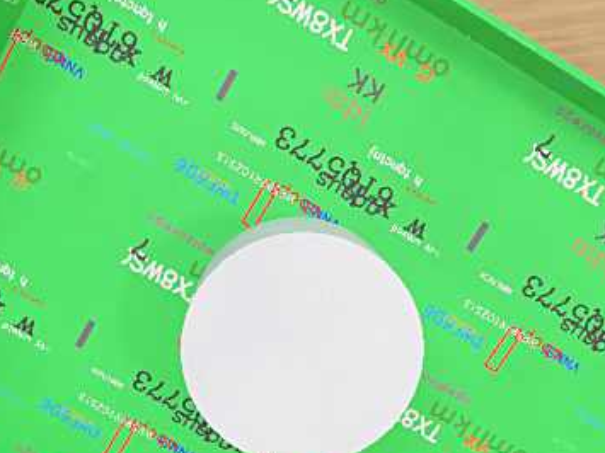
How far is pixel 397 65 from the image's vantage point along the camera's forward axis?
22.6cm

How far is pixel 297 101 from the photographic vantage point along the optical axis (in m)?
0.226

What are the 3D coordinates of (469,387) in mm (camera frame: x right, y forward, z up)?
(49, 239, -48)

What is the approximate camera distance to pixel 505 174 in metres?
0.231

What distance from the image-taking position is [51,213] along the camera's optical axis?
22.6cm

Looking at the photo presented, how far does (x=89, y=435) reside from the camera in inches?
9.25

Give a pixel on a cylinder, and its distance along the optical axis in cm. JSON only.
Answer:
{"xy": [300, 343], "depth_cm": 20.2}

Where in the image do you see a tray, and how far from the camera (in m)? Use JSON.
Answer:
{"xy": [386, 128], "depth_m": 0.228}

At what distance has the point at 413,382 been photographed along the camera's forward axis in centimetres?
20.5

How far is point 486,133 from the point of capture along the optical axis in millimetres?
230

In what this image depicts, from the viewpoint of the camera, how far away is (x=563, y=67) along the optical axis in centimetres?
20.3

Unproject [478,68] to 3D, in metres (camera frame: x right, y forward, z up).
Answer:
(0.048, 0.227, 0.043)
